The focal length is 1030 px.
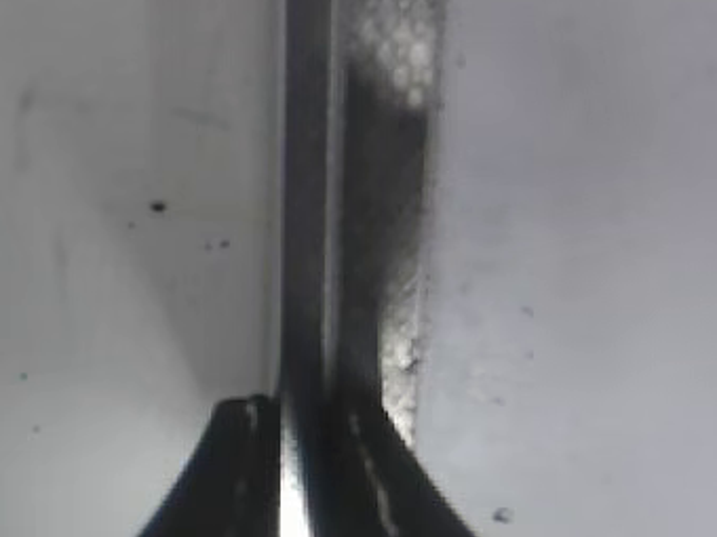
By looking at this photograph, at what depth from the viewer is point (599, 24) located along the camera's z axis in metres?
0.11

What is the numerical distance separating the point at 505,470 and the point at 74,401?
0.05 meters

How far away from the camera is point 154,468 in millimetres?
123

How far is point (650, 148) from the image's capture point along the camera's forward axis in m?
0.12

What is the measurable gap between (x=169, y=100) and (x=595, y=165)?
0.05 m

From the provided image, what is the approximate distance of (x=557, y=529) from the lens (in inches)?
5.23

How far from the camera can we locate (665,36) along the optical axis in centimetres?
11.2

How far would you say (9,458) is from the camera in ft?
0.39

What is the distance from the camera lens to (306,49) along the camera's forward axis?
10.7 cm

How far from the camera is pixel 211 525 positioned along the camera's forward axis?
3.48 inches

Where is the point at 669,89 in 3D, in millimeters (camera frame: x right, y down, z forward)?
(33, -19, 115)

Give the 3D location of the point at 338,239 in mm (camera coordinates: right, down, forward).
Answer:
(-2, -3, 115)

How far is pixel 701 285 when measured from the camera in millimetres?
124

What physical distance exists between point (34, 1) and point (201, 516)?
0.05 metres

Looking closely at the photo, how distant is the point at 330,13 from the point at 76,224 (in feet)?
0.12

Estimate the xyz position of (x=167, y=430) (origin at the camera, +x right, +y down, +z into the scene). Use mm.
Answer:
(-22, 19, 121)
